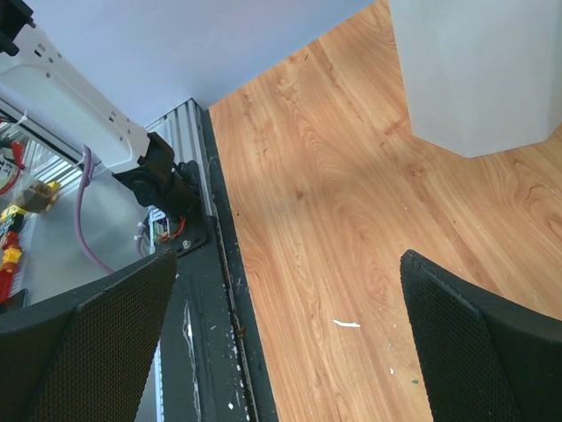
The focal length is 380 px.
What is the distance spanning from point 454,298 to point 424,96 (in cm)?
40.2

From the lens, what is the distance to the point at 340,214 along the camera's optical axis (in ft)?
1.681

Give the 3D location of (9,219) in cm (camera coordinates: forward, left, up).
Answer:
(93.2, 64.7, -1.9)

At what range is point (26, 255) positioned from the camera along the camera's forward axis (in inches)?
33.60

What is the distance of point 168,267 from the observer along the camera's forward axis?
0.471 ft

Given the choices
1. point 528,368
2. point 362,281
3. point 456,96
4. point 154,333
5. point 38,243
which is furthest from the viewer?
point 38,243

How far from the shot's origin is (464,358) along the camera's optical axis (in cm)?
8.9

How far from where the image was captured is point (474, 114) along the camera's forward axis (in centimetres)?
40.9

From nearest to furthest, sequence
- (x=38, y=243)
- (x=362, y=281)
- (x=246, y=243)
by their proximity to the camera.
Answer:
(x=362, y=281) < (x=246, y=243) < (x=38, y=243)

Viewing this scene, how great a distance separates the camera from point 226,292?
54.2 cm

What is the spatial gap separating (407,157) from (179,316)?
392mm

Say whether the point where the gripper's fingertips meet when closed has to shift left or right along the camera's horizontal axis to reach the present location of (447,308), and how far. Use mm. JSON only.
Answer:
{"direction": "right", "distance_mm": 42}

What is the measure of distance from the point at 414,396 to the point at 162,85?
2.480 ft

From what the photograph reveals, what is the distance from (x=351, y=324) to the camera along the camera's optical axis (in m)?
0.429

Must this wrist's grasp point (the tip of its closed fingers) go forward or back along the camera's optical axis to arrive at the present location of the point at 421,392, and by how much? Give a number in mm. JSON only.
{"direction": "forward", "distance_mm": 212}

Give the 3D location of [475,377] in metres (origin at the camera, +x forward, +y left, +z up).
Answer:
(0.083, -0.044, -0.038)

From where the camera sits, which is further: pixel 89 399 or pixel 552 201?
pixel 552 201

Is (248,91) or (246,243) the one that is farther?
(248,91)

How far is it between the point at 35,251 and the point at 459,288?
3.101 feet

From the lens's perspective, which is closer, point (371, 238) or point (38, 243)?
point (371, 238)

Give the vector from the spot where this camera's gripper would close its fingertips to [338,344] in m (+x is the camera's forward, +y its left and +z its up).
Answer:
(0.275, -0.063, -0.132)

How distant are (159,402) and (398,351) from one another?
317mm

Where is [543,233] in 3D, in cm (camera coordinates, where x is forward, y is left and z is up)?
(37.7, -27.4, -2.3)

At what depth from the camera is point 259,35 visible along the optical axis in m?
0.785

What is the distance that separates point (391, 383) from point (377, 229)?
0.181 m

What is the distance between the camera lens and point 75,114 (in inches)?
18.43

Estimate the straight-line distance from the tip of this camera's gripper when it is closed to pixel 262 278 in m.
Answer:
0.380
